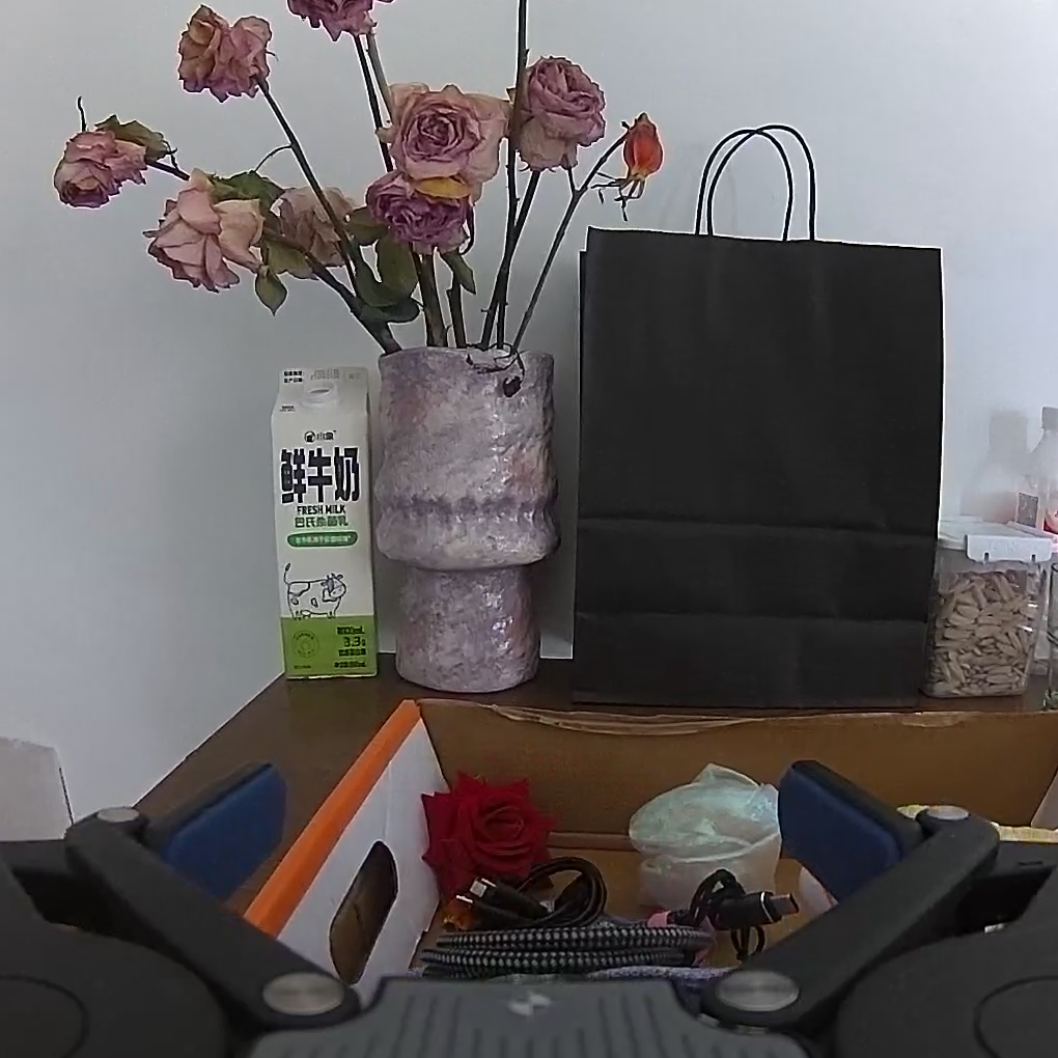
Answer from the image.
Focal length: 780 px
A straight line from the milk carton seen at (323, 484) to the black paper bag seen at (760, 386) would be 31.5 cm long.
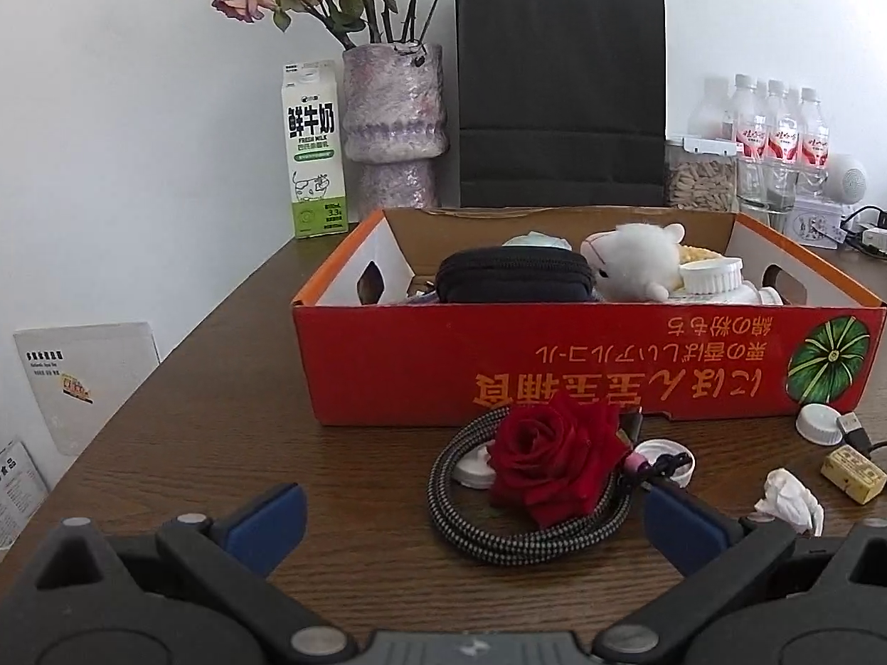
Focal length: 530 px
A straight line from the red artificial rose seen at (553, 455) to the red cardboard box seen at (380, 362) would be 10.1 cm long.
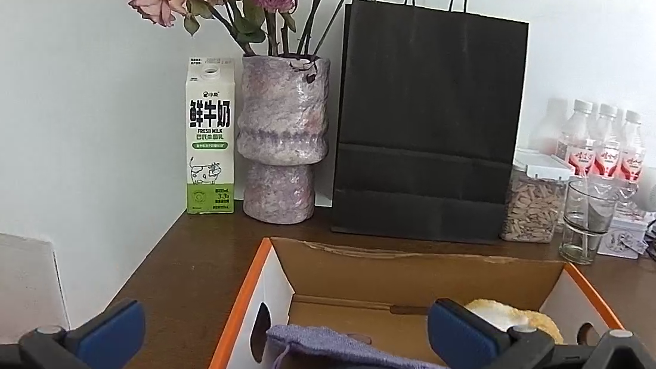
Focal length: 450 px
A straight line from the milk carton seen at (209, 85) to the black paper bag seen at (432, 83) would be 31.1 cm long.
